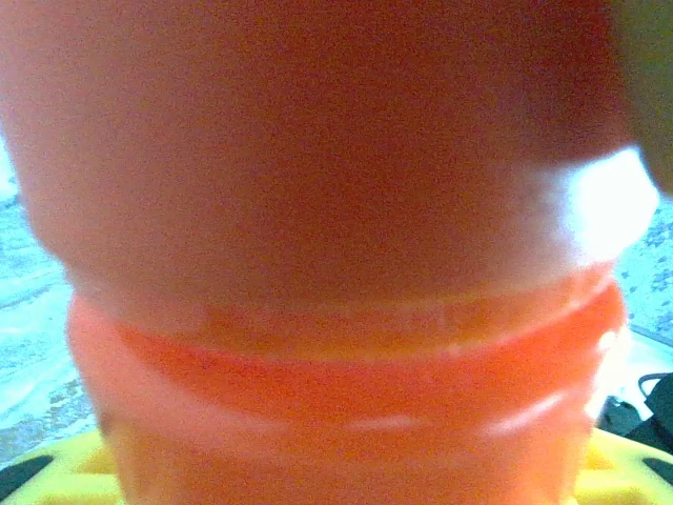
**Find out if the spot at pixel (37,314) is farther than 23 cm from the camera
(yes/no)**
yes

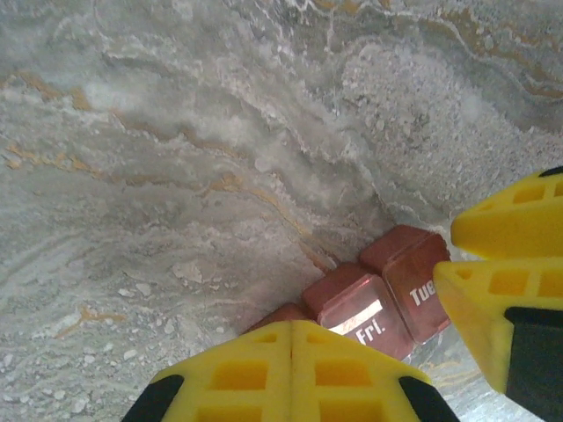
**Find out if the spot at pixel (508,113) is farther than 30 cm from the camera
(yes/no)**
no

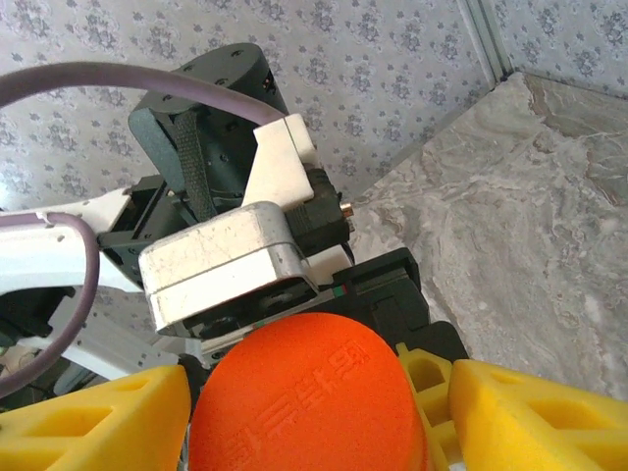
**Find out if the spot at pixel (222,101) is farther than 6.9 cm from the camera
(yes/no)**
yes

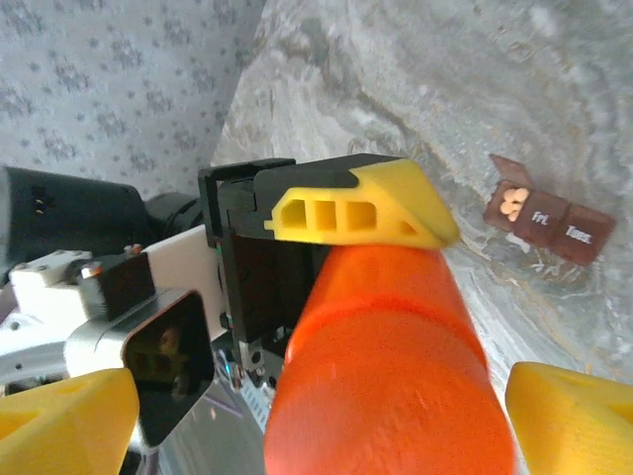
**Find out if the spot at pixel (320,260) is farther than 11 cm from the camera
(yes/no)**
yes

